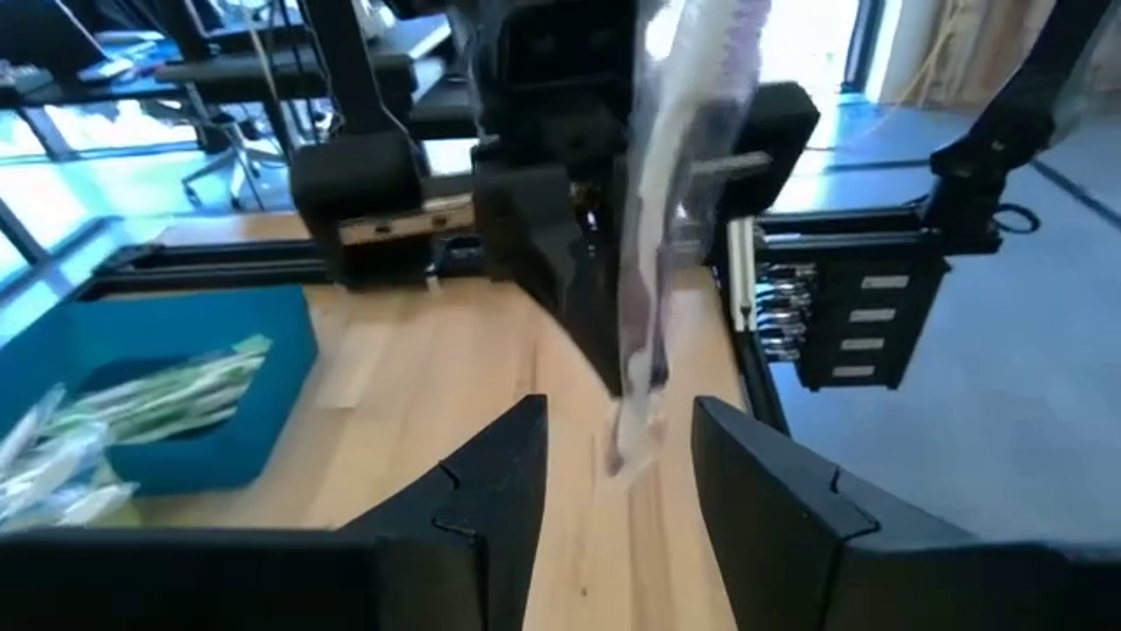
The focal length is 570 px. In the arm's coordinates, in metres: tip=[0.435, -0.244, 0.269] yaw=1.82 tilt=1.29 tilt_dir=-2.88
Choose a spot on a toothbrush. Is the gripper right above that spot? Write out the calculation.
Toothbrush: pixel (697, 81)
Going straight down, the gripper lands: below the picture
Gap right in the picture ≈ 0.020 m
Gap up in the picture ≈ 0.041 m
Picture right, in the arm's axes = (cos(yaw), sin(yaw)) = (cos(1.82), sin(1.82)) = (-0.247, 0.969)
Picture up, in the arm's axes = (-sin(yaw), cos(yaw)) = (-0.969, -0.247)
Move = gap right × picture right + gap up × picture up = 0.020 × (-0.247, 0.969) + 0.041 × (-0.969, -0.247) = (-0.045, 0.009) m
New position = tip + move = (0.435, -0.244) + (-0.045, 0.009) = (0.390, -0.235) m
Distance to move = √((-0.045)² + 0.009²) = 0.046 m
Lined up (within 0.02 m)? 0.046 ≥ 0.02, so no
